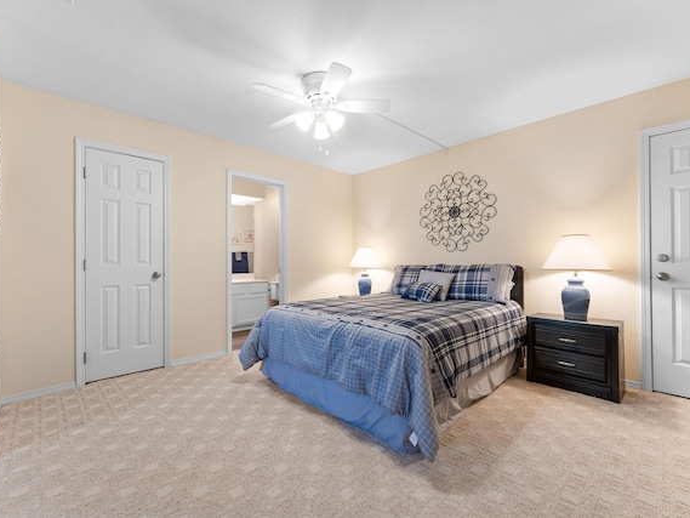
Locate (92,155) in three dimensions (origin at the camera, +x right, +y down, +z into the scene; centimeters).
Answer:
(-224, -91, 287)

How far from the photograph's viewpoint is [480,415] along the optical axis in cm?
233

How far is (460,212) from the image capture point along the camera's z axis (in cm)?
404

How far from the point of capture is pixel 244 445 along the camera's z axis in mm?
1906

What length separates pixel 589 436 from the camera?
2065 mm

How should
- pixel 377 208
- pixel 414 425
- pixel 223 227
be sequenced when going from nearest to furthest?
pixel 414 425 < pixel 223 227 < pixel 377 208

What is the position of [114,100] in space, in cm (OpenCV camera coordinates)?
(-199, -137, 281)

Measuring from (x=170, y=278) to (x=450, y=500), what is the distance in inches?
119

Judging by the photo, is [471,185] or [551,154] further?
[471,185]

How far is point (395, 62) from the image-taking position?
2334mm

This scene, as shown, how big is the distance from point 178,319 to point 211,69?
237 cm

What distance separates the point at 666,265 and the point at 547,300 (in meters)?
0.90

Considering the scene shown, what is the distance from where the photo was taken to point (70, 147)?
2.76m

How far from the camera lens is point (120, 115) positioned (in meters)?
3.04

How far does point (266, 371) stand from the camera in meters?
2.89

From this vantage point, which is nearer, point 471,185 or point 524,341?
point 524,341

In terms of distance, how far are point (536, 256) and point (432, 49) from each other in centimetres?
228

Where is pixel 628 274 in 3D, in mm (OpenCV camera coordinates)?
(2371, 132, 2891)

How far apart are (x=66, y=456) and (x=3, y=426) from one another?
0.77 metres

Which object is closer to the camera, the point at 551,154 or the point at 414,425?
the point at 414,425

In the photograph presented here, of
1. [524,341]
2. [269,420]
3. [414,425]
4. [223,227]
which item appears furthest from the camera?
[223,227]

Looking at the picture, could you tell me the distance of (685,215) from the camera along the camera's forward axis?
104 inches

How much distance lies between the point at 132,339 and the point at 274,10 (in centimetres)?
295
